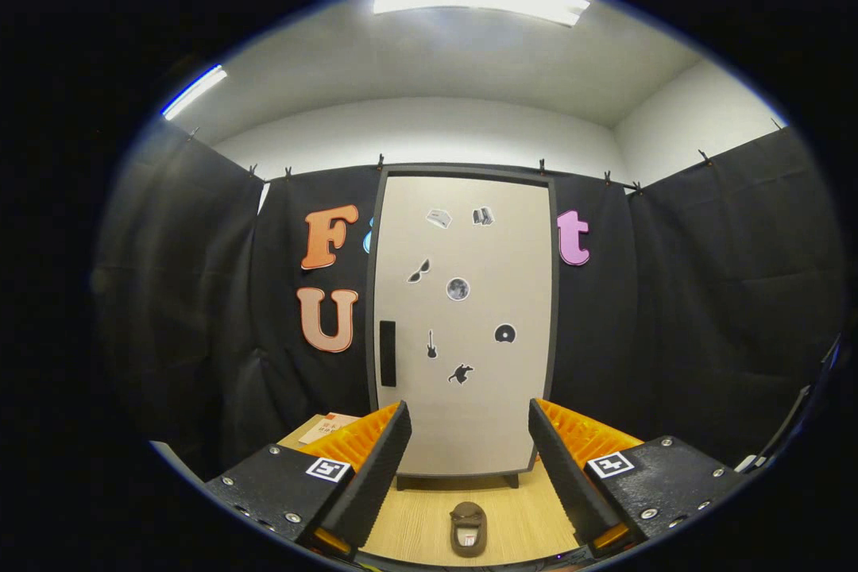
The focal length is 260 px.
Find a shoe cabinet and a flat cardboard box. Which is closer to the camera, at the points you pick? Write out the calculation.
Shoe cabinet: pixel (464, 317), depth ≈ 46.3 cm
Flat cardboard box: pixel (327, 427), depth ≈ 61.3 cm
Comparison: 46.3 < 61.3
Answer: shoe cabinet
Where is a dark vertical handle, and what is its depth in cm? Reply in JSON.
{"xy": [387, 353], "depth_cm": 43.7}
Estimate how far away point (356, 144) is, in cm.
119.9
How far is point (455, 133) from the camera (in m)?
1.283
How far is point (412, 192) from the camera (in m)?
0.458
